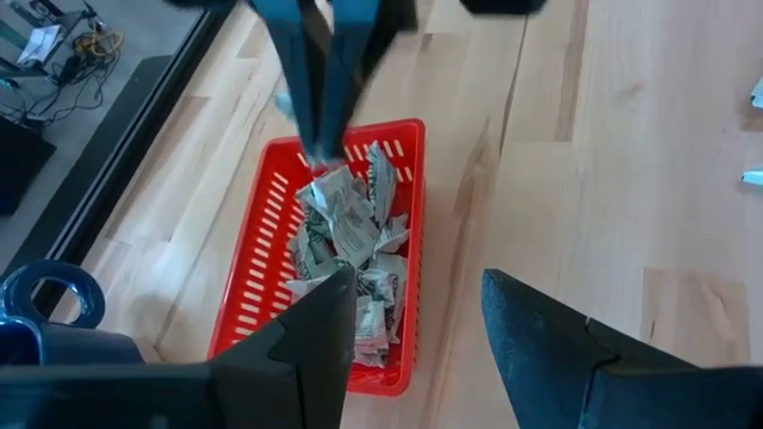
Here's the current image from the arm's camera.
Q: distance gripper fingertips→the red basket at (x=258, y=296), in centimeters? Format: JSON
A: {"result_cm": 16}
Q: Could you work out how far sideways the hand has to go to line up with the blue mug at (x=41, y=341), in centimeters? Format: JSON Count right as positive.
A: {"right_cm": -20}
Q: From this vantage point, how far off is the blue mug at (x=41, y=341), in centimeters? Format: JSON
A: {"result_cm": 21}
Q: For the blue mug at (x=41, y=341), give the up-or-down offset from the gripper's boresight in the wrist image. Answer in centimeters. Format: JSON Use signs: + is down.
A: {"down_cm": 8}
